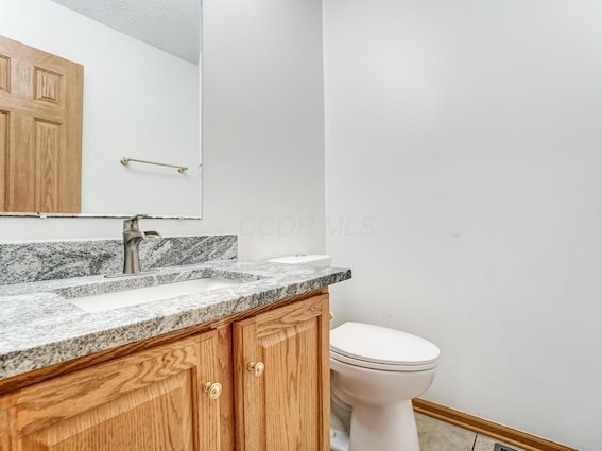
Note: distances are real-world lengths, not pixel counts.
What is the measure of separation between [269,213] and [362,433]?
1.02 m

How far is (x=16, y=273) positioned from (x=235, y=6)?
1.33 meters

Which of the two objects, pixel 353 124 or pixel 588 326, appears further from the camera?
pixel 353 124

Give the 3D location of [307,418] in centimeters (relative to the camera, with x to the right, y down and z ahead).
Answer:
(2, 54, 91)

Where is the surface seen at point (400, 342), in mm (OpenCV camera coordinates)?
(413, 483, 1344)

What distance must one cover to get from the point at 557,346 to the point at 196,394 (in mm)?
1454

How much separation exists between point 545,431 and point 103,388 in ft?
5.53

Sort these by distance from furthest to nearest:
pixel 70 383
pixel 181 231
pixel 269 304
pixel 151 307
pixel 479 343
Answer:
1. pixel 479 343
2. pixel 181 231
3. pixel 269 304
4. pixel 151 307
5. pixel 70 383

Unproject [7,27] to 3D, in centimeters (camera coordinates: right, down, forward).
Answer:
(-79, -54, 90)

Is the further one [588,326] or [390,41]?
[390,41]

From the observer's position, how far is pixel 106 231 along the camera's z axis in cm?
106

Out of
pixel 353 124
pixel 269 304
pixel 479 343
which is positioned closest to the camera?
pixel 269 304

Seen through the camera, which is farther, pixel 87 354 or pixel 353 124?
pixel 353 124

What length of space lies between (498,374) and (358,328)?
2.14 feet

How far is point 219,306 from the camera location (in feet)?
2.08

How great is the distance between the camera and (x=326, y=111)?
1982 mm

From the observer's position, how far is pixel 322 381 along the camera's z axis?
96 centimetres

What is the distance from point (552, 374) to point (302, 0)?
7.25 feet

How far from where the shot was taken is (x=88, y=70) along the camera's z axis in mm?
1044

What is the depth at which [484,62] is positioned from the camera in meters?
1.47

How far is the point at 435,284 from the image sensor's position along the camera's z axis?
62.9 inches

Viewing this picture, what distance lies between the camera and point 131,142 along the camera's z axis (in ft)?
3.75

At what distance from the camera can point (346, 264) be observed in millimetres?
1898
